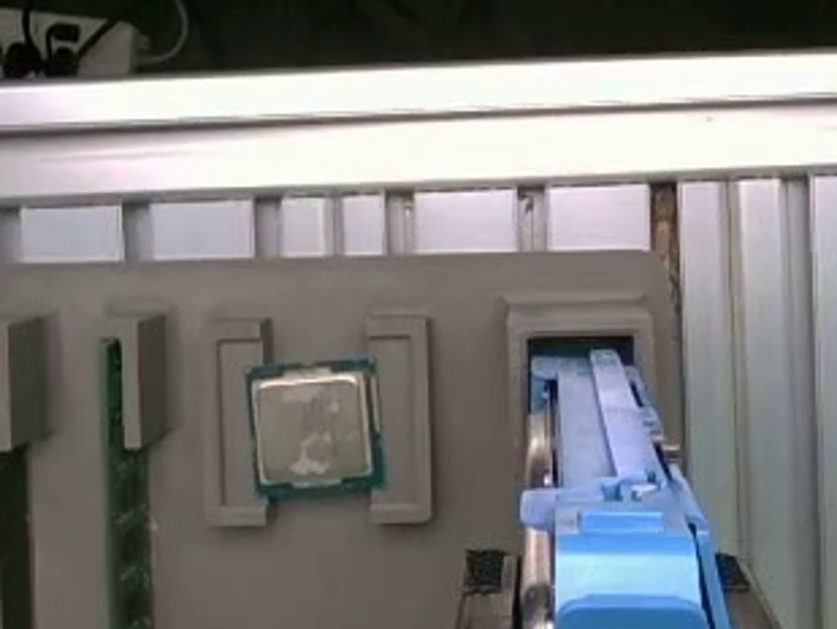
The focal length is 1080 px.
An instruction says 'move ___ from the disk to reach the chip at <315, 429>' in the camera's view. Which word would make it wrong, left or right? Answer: right
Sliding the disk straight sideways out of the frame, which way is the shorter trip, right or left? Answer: right
